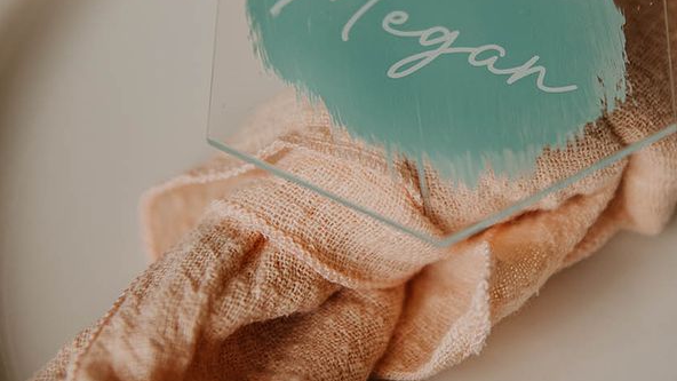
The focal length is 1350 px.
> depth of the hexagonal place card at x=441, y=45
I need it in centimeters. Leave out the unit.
22.2
